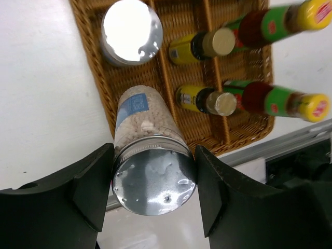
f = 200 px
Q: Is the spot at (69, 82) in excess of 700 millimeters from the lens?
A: no
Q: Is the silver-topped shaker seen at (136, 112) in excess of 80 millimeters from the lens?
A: yes
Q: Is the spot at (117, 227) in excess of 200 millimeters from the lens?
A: yes
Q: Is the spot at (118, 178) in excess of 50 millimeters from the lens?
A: yes
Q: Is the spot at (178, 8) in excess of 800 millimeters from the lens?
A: no
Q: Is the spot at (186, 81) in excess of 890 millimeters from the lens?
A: no
